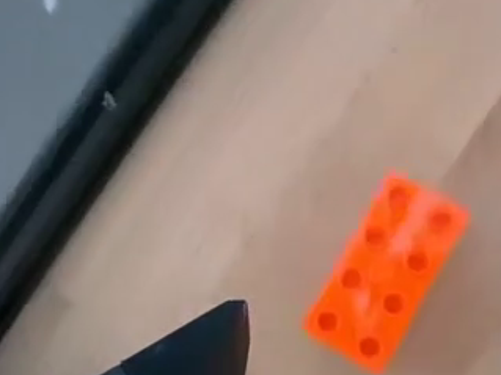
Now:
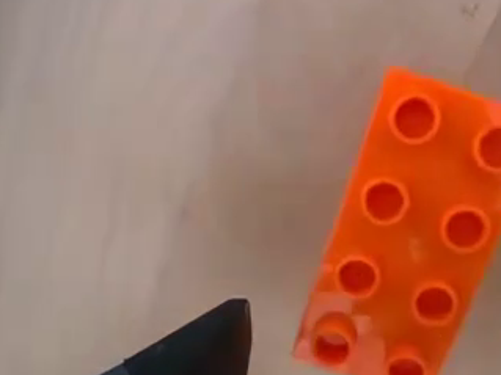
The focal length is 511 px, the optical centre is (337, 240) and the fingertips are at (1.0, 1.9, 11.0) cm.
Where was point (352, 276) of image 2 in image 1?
[349, 278]
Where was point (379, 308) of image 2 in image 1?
[360, 300]
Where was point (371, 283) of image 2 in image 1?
[358, 284]
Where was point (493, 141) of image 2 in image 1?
[438, 219]
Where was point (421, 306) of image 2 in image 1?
[386, 303]
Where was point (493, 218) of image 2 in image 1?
[433, 258]
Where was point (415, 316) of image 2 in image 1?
[381, 309]
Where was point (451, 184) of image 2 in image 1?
[412, 236]
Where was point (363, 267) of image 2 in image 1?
[356, 274]
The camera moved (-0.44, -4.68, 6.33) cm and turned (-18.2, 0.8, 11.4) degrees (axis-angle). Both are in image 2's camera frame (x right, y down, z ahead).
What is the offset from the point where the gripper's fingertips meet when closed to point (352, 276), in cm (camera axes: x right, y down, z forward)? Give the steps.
In image 1: (349, 278)
Lens distortion: small
Corrected for the turn = (349, 278) rotated by (18.2, -0.8, -11.4) degrees = (333, 112)
Disparity in y = 112 - 276 = -164 px
Pixels from centre = 112 - 240 = -128 px
Depth = (focal length · move down - pixels from centre · move ahead) / disparity = (511 · (-4.68) - (-128) · 6.33) / (-164) = (-2391.48 - (-810.24)) / (-164) = -1581.24 / (-164) = 9.6 cm
Right of the camera = (x - centre x) · depth / focal length = (352 - 337) · 9.6 / 511 = 0.3 cm
Down from the camera = (y - centre y) · depth / focal length = (276 - 240) · 9.6 / 511 = 0.7 cm
From the fingertips = (right, down, depth) - fingertips = (0.3, 0.7, 9.6) - (1.0, 1.9, 11.0) = (-0.7, -1.2, -1.4) cm
Would the fingertips close on that exact spot? maybe
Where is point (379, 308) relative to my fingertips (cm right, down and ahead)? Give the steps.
In image 1: (360, 300)
Lens distortion: small
Corrected for the turn = (360, 300) rotated by (18.2, -0.8, -11.4) degrees = (348, 132)
Disparity in y = 132 - 308 = -176 px
Pixels from centre = 132 - 240 = -108 px
Depth = (focal length · move down - pixels from centre · move ahead) / disparity = (511 · (-4.68) - (-108) · 6.33) / (-176) = (-2391.48 - (-683.64)) / (-176) = -1707.84 / (-176) = 9.7 cm
Right of the camera = (x - centre x) · depth / focal length = (379 - 337) · 9.7 / 511 = 0.8 cm
Down from the camera = (y - centre y) · depth / focal length = (308 - 240) · 9.7 / 511 = 1.3 cm
From the fingertips = (right, down, depth) - fingertips = (0.8, 1.3, 9.7) - (1.0, 1.9, 11.0) = (-0.2, -0.6, -1.3) cm
Would the fingertips close on that exact spot? maybe
